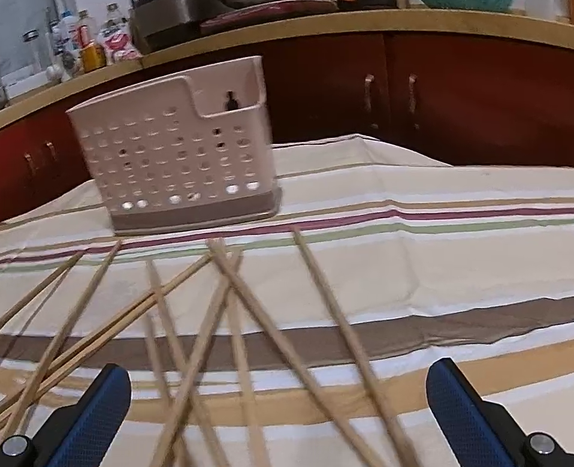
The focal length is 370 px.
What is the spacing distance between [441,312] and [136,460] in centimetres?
19.7

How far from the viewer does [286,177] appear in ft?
1.36

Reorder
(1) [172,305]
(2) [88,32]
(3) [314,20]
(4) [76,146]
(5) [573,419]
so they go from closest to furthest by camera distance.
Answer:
(5) [573,419], (1) [172,305], (3) [314,20], (4) [76,146], (2) [88,32]

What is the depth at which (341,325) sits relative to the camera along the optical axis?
21.2 centimetres

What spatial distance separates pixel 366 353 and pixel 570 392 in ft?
0.41

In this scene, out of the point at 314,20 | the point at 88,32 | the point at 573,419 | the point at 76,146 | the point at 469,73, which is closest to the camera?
the point at 573,419

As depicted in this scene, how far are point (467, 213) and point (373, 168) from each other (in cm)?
12.4

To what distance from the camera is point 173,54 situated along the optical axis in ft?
2.79

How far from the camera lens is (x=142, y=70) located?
0.94m

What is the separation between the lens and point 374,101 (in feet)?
2.10

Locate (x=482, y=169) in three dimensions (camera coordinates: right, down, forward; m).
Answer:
(0.225, -0.078, 0.377)

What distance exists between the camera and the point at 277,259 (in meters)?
0.29

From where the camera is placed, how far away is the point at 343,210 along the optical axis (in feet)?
1.09

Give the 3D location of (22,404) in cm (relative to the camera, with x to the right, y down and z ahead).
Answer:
(-18.0, 11.2, 18.1)

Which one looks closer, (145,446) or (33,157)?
(145,446)

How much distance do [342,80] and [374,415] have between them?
2.050 feet

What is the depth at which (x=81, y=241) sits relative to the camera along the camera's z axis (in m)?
0.37

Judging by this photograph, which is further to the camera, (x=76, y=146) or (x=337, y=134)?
(x=76, y=146)

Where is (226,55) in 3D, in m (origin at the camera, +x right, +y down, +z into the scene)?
(-0.137, -0.414, 0.773)

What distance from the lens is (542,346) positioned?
17.1cm

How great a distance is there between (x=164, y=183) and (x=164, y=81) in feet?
0.32

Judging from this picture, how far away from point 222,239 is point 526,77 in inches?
20.82

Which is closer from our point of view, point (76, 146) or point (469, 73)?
point (469, 73)
